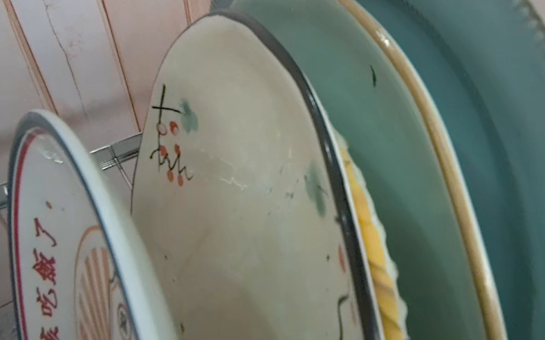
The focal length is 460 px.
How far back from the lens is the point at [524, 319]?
about 4 inches

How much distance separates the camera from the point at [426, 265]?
about 4 inches

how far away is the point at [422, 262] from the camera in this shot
about 4 inches

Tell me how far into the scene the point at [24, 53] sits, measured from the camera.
about 18 inches

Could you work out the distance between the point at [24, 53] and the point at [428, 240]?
about 17 inches

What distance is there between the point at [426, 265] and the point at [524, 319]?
about 1 inch

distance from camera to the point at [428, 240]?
about 4 inches

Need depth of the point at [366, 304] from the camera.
about 4 inches

